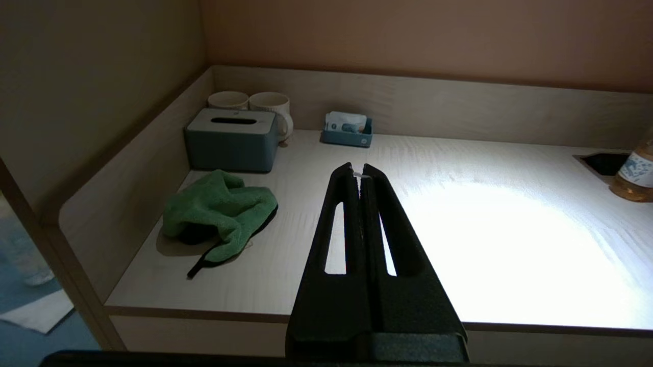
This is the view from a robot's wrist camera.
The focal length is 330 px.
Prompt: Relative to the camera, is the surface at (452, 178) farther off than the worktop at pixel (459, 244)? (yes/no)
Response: Yes

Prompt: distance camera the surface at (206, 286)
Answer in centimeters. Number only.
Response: 44.1

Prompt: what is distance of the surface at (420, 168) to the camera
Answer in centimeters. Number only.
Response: 72.4

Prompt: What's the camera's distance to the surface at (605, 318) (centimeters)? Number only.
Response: 44.3

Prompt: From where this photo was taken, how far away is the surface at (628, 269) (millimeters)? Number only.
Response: 519

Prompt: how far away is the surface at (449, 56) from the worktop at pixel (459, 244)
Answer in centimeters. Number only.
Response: 44.8

